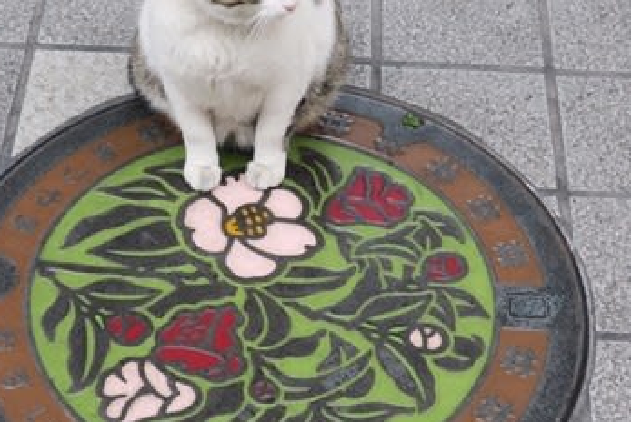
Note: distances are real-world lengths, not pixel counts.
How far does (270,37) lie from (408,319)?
1.89 feet

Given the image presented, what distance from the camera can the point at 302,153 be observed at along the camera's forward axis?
8.06 ft

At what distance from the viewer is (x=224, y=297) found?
2.21 metres

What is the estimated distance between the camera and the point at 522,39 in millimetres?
2723

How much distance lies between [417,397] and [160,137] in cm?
79

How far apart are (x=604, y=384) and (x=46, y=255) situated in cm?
106

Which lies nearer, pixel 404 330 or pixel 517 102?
pixel 404 330

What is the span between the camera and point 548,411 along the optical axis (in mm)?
2085

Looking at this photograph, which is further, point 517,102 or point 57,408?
point 517,102

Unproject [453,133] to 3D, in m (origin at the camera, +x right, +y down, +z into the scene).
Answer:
(0.29, -0.16, 2.51)

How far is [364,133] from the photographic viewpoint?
250 cm

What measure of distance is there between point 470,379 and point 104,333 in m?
0.66

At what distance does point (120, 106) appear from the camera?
2519mm

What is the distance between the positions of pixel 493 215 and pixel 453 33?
55cm

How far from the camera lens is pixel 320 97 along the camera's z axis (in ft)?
7.92

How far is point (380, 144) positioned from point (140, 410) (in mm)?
779

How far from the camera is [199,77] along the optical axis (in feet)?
7.15

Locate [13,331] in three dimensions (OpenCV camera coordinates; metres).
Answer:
(-0.55, 0.22, 2.14)

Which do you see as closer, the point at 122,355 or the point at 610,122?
the point at 122,355

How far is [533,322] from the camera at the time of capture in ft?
7.23

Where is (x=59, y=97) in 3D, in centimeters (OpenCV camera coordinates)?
(-55, -24, 253)
